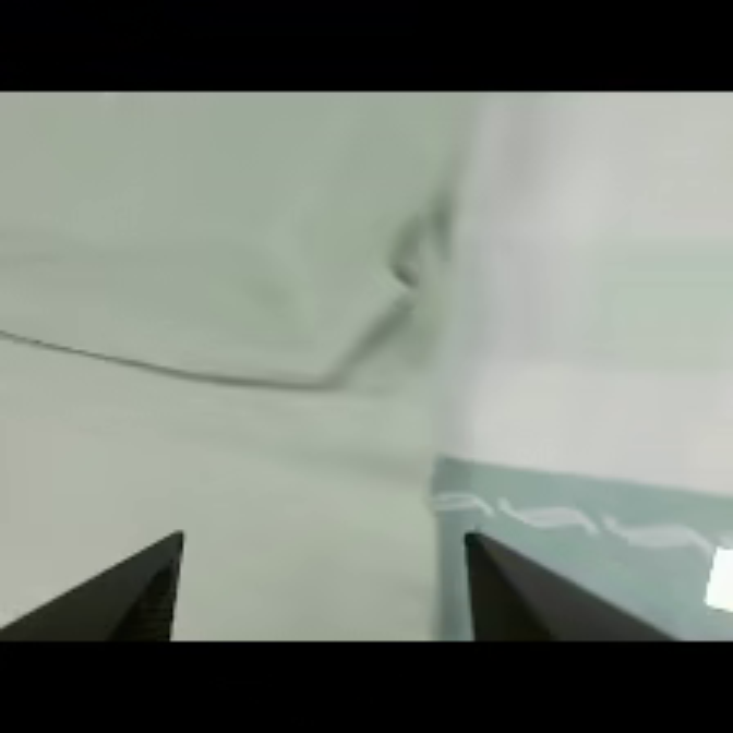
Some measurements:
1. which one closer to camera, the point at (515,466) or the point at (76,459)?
the point at (515,466)
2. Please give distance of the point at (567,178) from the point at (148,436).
8.1 inches
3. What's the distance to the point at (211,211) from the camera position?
10.6 inches
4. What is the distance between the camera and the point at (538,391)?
10.1 inches
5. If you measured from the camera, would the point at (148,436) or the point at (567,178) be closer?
the point at (567,178)
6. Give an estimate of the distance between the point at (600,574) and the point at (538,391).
3.1 inches
